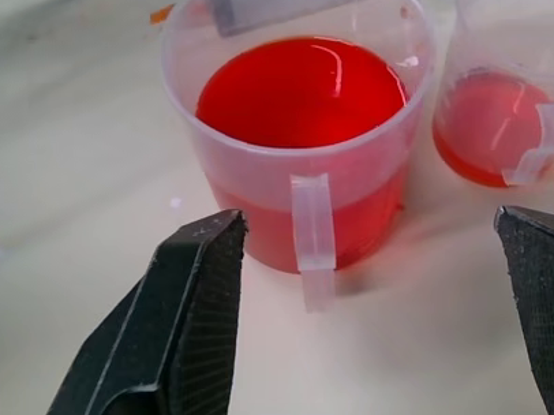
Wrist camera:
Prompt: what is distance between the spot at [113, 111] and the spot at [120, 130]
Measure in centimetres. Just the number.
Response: 1.4

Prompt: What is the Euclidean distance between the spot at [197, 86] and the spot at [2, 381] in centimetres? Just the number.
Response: 15.0

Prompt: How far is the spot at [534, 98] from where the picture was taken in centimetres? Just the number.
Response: 21.2

